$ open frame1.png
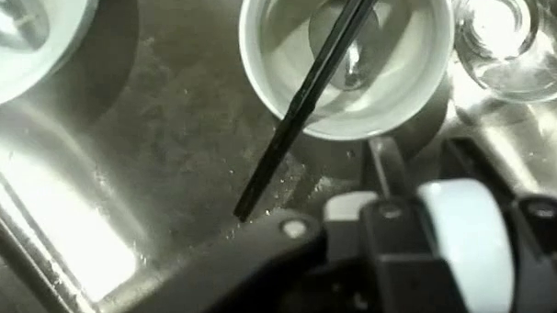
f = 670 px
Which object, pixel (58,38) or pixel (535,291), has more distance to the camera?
pixel (58,38)
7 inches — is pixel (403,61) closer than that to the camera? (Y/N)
N.
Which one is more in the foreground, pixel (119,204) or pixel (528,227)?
pixel (528,227)
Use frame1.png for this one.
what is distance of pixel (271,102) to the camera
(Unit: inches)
13.7
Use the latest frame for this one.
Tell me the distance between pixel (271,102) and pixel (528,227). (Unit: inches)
9.3
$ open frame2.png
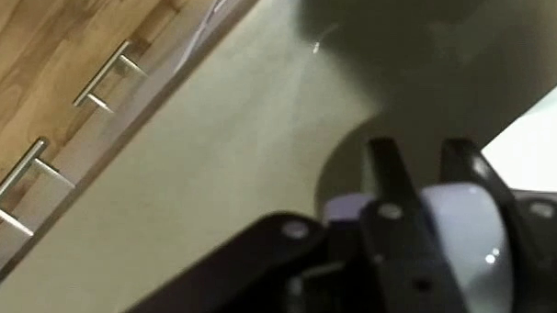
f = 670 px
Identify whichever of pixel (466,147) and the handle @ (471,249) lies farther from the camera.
pixel (466,147)
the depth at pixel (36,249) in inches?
10.4
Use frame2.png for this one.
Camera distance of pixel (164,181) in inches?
9.7
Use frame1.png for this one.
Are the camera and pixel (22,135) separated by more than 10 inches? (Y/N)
Y.
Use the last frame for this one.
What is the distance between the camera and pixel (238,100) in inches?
9.1
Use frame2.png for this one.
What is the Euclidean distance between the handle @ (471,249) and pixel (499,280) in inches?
0.3
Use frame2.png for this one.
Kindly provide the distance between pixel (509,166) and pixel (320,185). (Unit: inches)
7.5
